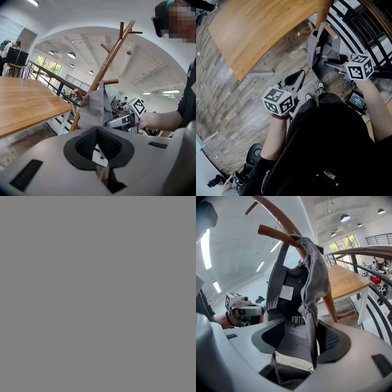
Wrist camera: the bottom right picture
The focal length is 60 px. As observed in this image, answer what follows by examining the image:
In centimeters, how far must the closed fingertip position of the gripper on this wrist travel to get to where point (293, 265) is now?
427.5

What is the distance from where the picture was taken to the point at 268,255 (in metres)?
3.501

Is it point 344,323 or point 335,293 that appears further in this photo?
point 344,323

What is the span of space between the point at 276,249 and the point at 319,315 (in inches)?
170.34

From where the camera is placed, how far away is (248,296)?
3688 millimetres

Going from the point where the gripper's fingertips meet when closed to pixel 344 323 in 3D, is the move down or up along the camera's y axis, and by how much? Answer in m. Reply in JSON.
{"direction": "down", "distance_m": 0.413}

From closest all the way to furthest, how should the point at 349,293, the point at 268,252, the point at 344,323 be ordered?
the point at 349,293 < the point at 344,323 < the point at 268,252

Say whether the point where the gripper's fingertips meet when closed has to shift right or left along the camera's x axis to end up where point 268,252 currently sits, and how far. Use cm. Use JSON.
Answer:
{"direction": "left", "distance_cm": 184.5}

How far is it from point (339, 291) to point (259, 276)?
17.443ft

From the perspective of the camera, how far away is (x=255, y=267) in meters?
3.918

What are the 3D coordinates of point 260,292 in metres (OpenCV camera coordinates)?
(-2.697, -0.133, 4.404)

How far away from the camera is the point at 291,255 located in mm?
3470

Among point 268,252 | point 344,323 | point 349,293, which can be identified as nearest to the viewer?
point 349,293

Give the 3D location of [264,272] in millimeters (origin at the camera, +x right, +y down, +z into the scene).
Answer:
(-2593, -1886, 4580)

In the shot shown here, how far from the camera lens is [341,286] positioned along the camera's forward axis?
1.303 ft

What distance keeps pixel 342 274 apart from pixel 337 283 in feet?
0.611

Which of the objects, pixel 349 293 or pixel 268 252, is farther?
pixel 268 252

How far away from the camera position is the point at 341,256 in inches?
149.78

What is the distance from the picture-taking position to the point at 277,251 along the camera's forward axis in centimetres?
325.0

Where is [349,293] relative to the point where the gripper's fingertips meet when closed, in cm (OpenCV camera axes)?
(38.0, -5.4, 19.1)

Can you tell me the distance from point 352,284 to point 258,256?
486.2 cm

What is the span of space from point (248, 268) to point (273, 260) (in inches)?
78.15

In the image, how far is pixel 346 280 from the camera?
1.313ft

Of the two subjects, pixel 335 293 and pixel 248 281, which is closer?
pixel 335 293

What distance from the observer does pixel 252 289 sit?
12.783 feet

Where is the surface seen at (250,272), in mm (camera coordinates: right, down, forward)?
(-3282, -1633, 3711)

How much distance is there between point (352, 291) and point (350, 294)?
24 millimetres
